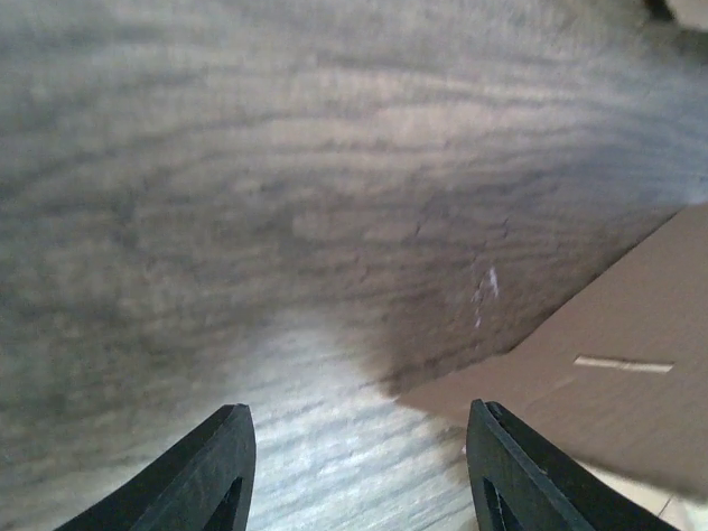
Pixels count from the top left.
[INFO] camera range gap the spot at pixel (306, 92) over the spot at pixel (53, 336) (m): 0.03
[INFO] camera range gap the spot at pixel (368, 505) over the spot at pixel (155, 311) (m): 0.03
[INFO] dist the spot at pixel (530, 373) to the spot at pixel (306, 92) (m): 0.11
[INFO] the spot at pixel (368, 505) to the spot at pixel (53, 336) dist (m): 0.10
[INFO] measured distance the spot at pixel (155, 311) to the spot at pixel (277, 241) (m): 0.04
